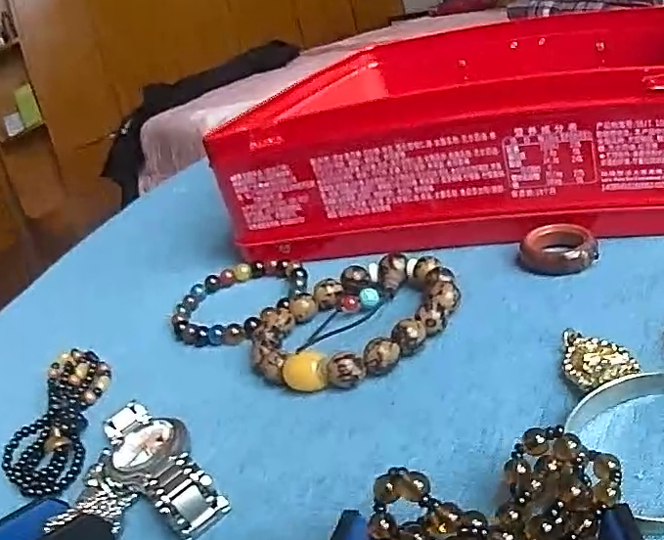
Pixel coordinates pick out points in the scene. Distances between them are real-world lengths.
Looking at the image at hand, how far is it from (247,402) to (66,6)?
3.262 meters

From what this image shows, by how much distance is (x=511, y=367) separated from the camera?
0.166 meters

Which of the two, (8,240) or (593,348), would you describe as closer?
(593,348)

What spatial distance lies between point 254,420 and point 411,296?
75 mm

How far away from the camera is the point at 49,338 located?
317 mm

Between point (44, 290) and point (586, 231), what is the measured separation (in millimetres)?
365

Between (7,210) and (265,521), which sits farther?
(7,210)

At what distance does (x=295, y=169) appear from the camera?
258 mm

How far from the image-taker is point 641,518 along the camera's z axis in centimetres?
10.2

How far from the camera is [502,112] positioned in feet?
0.686

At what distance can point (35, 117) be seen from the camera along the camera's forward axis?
9.506 feet

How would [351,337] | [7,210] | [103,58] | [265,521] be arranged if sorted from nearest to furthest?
[265,521]
[351,337]
[103,58]
[7,210]

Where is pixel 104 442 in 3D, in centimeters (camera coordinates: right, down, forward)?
(-8.7, 5.9, 20.5)

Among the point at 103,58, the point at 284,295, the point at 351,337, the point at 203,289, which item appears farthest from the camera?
the point at 103,58

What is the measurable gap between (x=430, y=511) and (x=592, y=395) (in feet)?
0.182

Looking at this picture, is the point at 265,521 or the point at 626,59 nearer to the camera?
the point at 265,521

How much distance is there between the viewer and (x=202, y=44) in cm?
319.4

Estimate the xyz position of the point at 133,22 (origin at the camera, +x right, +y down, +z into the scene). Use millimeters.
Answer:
(-1132, -1348, 2958)

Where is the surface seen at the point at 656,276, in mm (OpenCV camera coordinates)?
(109, 0, 183)

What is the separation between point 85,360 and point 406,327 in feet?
0.478

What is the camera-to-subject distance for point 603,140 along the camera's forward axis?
198 millimetres

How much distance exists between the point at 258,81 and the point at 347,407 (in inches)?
62.18

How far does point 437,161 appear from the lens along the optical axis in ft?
0.754
